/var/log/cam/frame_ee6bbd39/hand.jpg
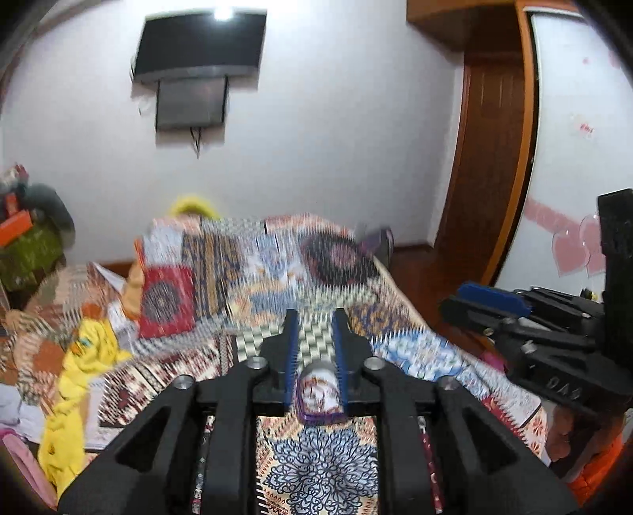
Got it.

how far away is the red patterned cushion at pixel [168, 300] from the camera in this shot 534 mm
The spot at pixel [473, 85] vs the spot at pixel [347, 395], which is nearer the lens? the spot at pixel [347, 395]
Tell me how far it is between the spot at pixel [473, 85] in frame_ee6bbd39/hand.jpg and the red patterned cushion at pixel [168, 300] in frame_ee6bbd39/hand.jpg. 2531 mm
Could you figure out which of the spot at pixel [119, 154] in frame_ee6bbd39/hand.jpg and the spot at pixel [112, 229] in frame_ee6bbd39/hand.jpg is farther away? the spot at pixel [112, 229] in frame_ee6bbd39/hand.jpg
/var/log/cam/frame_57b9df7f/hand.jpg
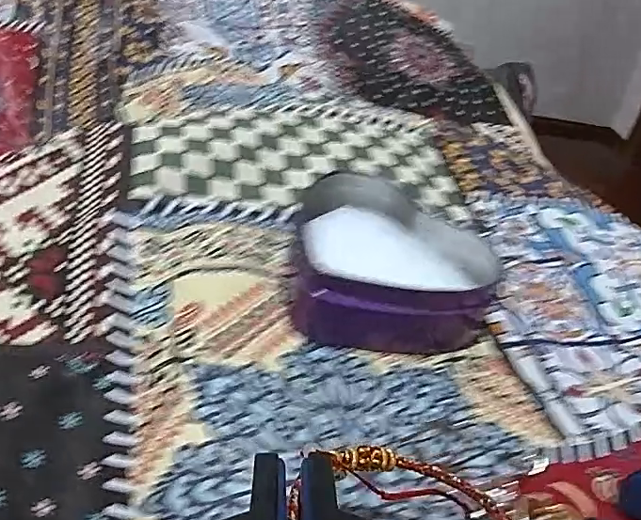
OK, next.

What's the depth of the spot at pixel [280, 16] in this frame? 756 mm
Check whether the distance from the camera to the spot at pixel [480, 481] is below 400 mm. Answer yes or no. yes
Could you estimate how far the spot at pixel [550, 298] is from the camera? 306 mm
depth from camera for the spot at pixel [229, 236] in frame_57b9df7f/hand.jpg 274 mm
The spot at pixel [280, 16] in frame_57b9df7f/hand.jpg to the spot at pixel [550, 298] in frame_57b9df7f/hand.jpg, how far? 605 mm
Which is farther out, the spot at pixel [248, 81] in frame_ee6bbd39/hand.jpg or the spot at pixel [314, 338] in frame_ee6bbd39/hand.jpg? the spot at pixel [248, 81] in frame_ee6bbd39/hand.jpg
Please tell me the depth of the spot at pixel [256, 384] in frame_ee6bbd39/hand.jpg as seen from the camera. 72 mm
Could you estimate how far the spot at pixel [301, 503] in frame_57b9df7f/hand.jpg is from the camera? 101 mm
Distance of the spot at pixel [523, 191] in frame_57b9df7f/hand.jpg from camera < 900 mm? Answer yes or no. yes
